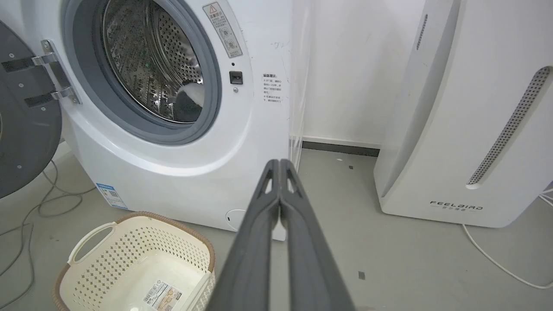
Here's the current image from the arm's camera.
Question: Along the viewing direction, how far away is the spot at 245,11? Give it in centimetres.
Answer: 29.6 cm

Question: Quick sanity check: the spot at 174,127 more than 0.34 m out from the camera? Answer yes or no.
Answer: yes

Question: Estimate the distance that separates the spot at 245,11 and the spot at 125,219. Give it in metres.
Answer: 0.554 m

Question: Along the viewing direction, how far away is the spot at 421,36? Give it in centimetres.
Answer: 50.0 cm

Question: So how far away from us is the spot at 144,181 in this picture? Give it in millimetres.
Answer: 581 mm

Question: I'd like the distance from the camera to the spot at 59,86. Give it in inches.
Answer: 18.3 in

